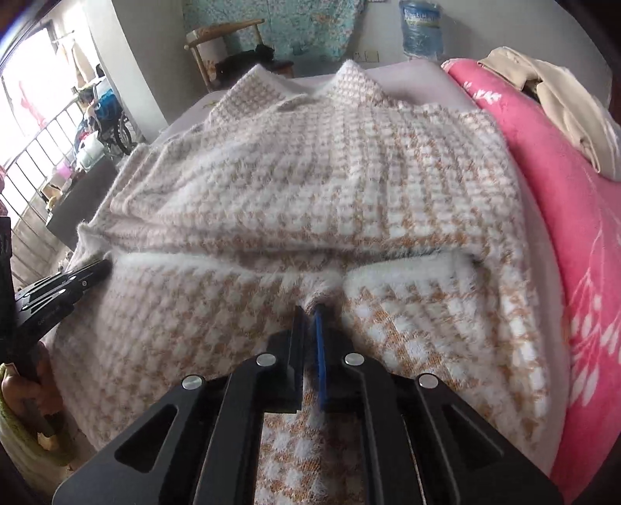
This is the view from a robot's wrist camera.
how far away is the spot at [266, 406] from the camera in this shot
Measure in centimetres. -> Approx. 6.4 centimetres.
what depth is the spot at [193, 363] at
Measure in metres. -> Approx. 0.110 metres.
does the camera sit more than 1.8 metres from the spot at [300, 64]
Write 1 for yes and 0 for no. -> 0
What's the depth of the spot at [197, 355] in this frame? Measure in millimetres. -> Approx. 112 millimetres.
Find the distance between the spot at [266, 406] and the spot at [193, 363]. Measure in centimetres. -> Approx. 6.7 centimetres.
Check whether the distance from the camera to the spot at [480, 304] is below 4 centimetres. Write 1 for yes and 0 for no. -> 0
